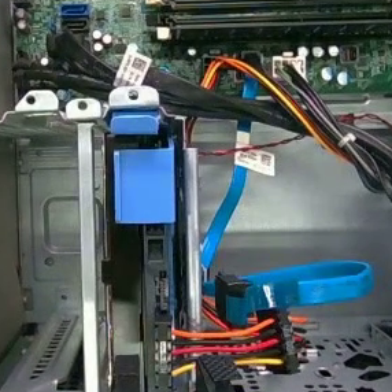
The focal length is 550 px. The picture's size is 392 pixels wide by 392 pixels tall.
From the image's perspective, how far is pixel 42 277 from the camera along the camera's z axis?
1.125ft

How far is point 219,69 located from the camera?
299mm

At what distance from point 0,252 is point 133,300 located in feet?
0.393

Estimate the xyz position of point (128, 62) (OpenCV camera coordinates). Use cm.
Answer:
(-3.2, -6.3, 25.3)

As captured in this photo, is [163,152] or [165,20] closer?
[163,152]

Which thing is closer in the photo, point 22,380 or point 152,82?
point 22,380

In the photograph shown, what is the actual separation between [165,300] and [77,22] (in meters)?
0.192

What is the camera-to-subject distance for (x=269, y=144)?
0.290 metres

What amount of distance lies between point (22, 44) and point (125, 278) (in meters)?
0.187

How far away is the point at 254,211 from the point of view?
0.356m

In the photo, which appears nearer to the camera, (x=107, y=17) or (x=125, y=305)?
(x=125, y=305)

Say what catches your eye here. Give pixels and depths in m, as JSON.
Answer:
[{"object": "grey sheet-metal drive cage", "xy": [51, 235], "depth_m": 0.342}, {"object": "disk", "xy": [144, 180], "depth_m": 0.191}]

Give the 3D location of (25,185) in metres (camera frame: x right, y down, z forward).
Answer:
(-0.109, -0.007, 0.338)

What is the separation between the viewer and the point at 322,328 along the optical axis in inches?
14.23

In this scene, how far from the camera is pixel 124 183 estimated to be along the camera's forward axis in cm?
19.0

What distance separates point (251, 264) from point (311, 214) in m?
0.050

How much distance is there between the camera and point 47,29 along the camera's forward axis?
12.52 inches

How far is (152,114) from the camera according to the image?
189mm
